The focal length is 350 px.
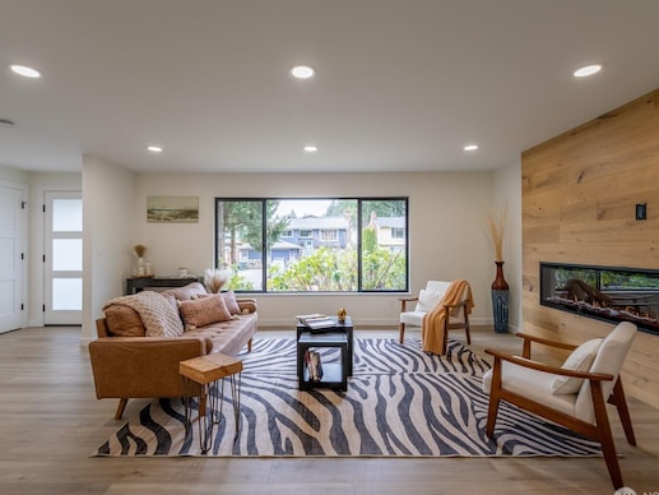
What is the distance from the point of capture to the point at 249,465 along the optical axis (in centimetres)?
206

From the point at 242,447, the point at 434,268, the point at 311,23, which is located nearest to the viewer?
the point at 311,23

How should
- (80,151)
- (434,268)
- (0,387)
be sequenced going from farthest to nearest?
1. (434,268)
2. (80,151)
3. (0,387)

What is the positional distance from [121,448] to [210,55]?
2517 mm

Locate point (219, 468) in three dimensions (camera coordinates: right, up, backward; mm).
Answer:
(-637, -1282, -2026)

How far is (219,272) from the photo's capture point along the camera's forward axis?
5068 mm

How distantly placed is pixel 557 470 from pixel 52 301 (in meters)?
6.71

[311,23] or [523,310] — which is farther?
[523,310]

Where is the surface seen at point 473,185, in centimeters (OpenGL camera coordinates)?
(229, 99, -563)

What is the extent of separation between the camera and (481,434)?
7.85ft

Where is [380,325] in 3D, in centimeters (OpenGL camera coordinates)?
(80, -124, -556)

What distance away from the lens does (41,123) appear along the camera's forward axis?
3.28m

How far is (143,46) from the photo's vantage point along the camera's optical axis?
2.03 meters

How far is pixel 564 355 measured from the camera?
3.90 m

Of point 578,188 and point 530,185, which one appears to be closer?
point 578,188

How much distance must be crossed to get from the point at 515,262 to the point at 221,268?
4.44m

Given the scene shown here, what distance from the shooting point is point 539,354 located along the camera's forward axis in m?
4.06

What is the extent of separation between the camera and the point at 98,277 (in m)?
4.47

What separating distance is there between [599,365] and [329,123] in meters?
2.72

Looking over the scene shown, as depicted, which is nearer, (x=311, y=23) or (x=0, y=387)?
(x=311, y=23)

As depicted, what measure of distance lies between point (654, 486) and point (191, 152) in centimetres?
487

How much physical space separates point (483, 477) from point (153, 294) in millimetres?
2924

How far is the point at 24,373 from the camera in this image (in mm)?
3471
